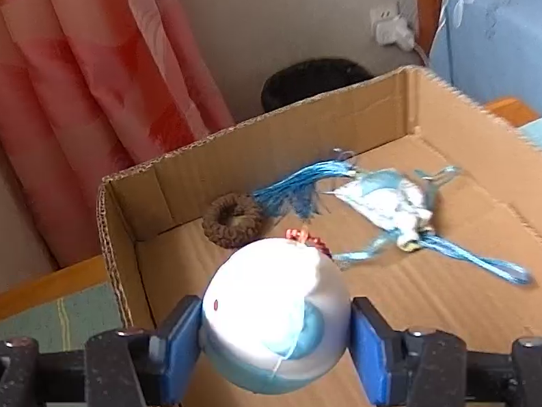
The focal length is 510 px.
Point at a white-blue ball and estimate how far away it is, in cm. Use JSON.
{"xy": [273, 320], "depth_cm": 11.9}
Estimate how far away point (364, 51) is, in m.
1.274
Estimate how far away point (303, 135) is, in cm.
37.1
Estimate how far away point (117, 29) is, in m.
0.657
